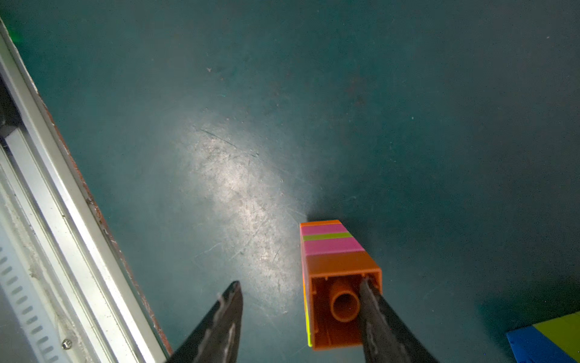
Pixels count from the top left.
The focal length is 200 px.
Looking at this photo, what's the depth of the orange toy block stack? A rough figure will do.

Somewhere near 10 centimetres.

